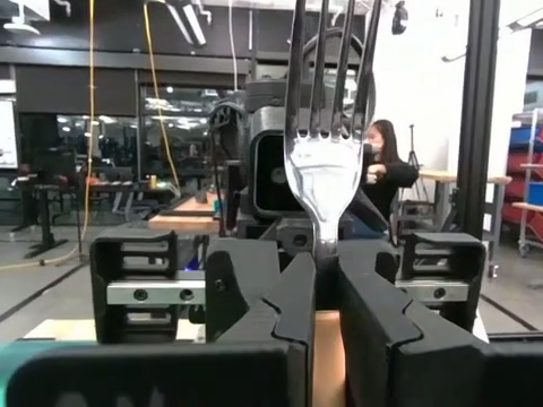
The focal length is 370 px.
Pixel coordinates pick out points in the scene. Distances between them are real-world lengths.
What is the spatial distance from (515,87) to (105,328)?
16.863ft

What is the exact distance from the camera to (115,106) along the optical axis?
4.061 m

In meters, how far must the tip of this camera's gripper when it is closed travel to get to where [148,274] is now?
0.100

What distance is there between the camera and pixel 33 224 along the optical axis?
4.506 meters

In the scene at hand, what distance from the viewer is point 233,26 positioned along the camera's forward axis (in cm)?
412.8

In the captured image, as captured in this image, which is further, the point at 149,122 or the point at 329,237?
the point at 149,122

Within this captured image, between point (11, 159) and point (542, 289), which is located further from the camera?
point (11, 159)

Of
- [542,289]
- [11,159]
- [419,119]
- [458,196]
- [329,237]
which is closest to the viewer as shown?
[329,237]

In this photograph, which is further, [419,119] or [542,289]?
[419,119]

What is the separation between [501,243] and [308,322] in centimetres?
534.7

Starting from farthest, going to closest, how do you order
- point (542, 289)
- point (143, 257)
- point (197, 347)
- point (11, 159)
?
1. point (11, 159)
2. point (542, 289)
3. point (143, 257)
4. point (197, 347)

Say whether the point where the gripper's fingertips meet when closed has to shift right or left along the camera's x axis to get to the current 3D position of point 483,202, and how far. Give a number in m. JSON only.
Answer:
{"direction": "right", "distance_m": 0.315}

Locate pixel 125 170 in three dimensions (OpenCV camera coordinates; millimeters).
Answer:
(-1517, -345, 3888)

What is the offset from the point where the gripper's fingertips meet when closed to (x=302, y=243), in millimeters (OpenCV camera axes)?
(-1, 0, 74)

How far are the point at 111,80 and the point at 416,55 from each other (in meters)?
3.482

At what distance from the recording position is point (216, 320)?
0.505ft

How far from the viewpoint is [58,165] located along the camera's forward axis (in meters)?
3.602

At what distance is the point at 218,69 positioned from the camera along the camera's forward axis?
13.563 ft

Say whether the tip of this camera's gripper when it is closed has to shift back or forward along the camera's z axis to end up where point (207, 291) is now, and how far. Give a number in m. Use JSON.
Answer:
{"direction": "forward", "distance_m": 0.045}

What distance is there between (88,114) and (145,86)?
0.676 m

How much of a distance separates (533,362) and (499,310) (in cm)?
329.9

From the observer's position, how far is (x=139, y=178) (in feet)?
13.237

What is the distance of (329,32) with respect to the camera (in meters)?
0.101

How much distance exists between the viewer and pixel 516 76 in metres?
4.120

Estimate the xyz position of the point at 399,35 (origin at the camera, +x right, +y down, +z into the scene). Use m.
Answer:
(1.526, -1.996, 4.264)

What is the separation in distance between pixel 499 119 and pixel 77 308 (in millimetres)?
4661

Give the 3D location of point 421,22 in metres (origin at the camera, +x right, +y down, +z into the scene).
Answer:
(1.777, -2.153, 4.236)
